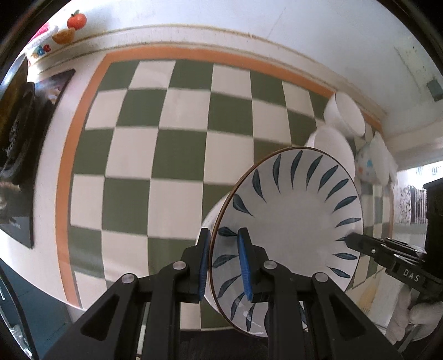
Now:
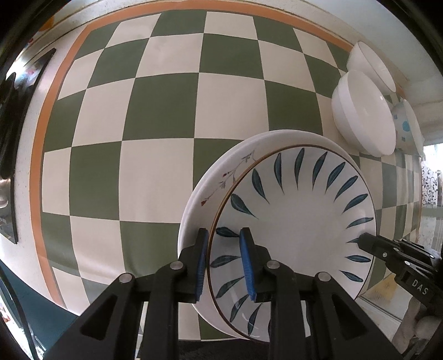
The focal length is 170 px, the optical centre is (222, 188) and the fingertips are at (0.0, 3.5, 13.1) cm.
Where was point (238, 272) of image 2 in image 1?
[236, 271]
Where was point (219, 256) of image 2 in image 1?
[220, 256]
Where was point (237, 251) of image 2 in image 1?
[235, 249]
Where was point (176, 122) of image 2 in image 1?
[191, 169]
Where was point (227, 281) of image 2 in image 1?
[226, 280]
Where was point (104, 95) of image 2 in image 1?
[132, 137]
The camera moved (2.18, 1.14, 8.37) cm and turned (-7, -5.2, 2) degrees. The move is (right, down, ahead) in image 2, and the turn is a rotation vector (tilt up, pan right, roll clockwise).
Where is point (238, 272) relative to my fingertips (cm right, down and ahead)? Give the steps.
Same point in image 1: (236, 271)
Lens distortion: too large to triangulate
Depth ≈ 12.6 cm
Right of the camera ≈ 1.3 cm
Down from the camera ≈ 6.9 cm
From the fingertips = (right, down, depth) - fingertips = (1.3, 6.9, 12.6) - (0.0, 3.5, 13.1) = (1.3, 3.4, -0.5) cm
Between the fingers? no
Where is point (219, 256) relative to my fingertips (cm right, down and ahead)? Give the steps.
Same point in image 1: (220, 256)
Lens distortion: too large to triangulate
Depth ≈ 12.0 cm
Right of the camera ≈ -0.2 cm
Down from the camera ≈ 5.1 cm
From the fingertips = (right, down, depth) - fingertips = (-0.2, 5.1, 12.0) - (0.0, 3.5, 13.1) = (-0.2, 1.6, -1.1) cm
Between the fingers? maybe
